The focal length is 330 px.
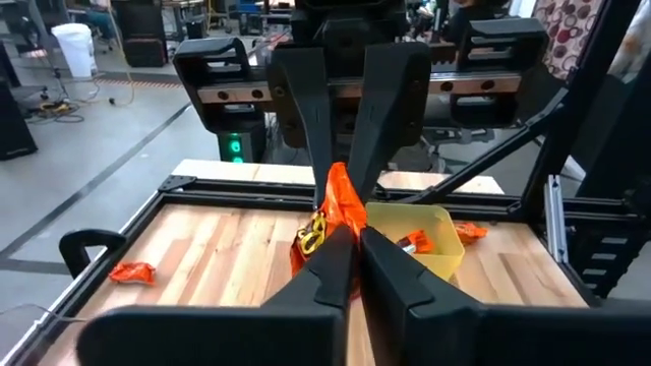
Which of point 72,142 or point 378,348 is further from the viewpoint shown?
point 72,142

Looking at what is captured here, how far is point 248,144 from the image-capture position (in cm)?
205.2

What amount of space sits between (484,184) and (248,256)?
54.8 cm

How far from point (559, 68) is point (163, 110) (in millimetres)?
3942

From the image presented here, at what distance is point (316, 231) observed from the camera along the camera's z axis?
120 millimetres

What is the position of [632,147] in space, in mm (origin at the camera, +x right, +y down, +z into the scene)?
(1640, -204, 1756)

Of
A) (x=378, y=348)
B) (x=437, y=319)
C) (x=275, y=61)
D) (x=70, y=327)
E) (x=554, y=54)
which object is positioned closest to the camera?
(x=437, y=319)

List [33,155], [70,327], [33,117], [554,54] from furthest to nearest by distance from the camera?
[33,117]
[554,54]
[33,155]
[70,327]

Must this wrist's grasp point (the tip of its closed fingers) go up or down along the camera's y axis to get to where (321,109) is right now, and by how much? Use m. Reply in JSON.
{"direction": "up", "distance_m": 0.054}

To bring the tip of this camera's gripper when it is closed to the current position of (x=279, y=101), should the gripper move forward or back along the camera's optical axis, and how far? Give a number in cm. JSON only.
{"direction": "forward", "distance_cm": 6.4}

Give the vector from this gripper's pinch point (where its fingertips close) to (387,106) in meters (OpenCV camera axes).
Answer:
(0.017, -0.055, 0.038)

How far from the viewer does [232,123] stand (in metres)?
0.211

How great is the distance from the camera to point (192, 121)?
337.6 centimetres

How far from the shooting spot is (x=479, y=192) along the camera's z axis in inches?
28.46

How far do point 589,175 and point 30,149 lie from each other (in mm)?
4124

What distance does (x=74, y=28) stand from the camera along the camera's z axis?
161.81 inches

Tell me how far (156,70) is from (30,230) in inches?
148.07

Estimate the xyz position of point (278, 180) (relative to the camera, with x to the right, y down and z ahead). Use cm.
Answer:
(-11.1, -1.2, 74.2)

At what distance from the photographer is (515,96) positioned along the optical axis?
0.567 ft

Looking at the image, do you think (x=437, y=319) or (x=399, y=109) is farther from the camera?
(x=399, y=109)

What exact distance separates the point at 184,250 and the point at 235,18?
5555 millimetres

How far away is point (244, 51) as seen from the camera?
18.3cm

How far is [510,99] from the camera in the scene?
178 millimetres

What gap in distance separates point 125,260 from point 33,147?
3.047 m

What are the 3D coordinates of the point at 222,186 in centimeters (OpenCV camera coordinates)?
(-22.4, 0.2, 70.2)

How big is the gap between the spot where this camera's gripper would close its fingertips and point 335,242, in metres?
0.022

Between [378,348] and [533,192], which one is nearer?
[378,348]
